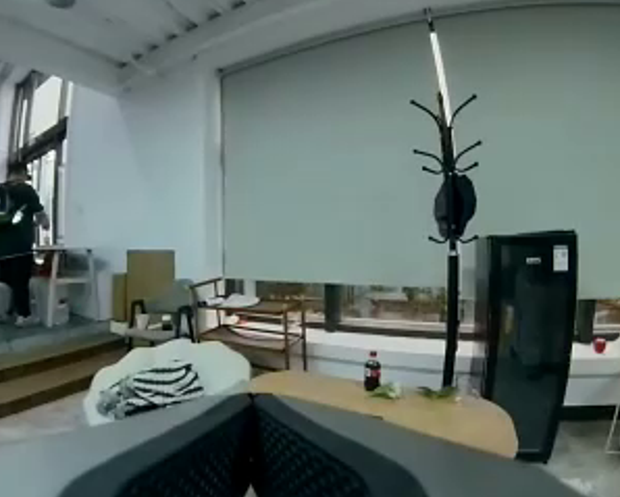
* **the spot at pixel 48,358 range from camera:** 175 centimeters
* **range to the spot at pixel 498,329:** 124 centimeters
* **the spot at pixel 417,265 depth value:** 189 centimeters
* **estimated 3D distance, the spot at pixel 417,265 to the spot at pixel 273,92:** 156 centimeters
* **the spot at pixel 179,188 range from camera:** 228 centimeters
